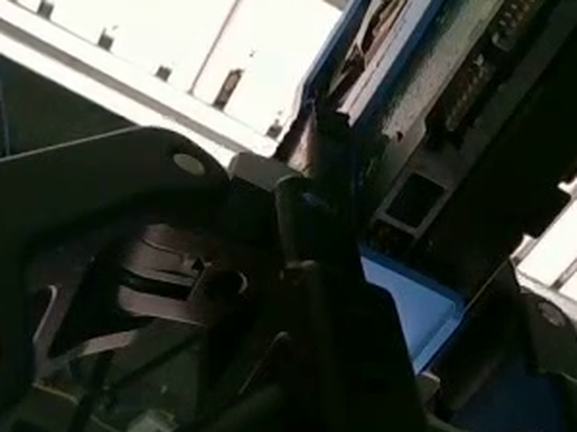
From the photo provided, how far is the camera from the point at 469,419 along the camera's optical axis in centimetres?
11.6

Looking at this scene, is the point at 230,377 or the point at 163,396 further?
the point at 163,396

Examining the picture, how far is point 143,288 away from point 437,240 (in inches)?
1.94

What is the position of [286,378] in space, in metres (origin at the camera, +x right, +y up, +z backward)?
(0.000, -0.018, -0.086)

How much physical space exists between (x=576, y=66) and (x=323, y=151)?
45mm

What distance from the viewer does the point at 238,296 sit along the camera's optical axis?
0.368 feet

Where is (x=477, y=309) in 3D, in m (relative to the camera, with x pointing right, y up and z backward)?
(0.032, -0.016, -0.129)

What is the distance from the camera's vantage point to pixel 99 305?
103mm

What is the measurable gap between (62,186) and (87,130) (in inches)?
54.87

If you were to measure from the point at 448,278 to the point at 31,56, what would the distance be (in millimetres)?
430

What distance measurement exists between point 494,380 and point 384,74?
2.48 inches

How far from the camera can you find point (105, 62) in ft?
1.63

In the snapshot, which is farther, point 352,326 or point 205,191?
point 205,191

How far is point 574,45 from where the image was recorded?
10.8 cm

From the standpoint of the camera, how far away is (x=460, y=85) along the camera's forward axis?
0.12 metres

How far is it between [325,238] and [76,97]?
4.510 ft

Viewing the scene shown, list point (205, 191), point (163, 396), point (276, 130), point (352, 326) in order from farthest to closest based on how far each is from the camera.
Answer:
1. point (163, 396)
2. point (276, 130)
3. point (205, 191)
4. point (352, 326)

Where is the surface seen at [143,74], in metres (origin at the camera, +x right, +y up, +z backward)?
(-0.092, 0.090, -0.499)

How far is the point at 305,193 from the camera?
0.383 ft

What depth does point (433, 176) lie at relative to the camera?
0.12 meters

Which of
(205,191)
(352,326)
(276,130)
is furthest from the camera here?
(276,130)

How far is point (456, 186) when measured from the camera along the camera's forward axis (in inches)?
4.81
